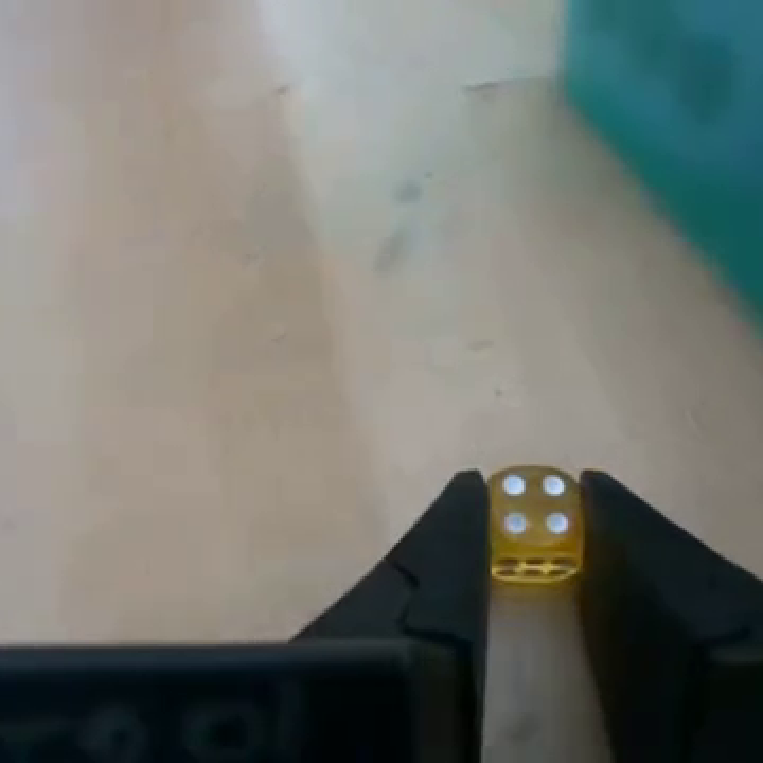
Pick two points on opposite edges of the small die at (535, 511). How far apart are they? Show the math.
Real size ~ 1.7 cm
Edge pixels: (534, 466), (538, 581)
Apparent size = sqrt((538 - 534)**2 + (581 - 466)**2) = 115 px
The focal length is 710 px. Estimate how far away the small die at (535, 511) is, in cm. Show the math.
Distance = focal length * real size / apparent size = 710 * 1.7 / 115 = 10.5 cm
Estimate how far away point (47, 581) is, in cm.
10.8
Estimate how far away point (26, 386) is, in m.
0.126
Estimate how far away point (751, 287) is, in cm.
13.9
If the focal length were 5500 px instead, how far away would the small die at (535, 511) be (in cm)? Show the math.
Distance = focal length * real size / apparent size = 5500 * 1.7 / 115 = 81.3 cm
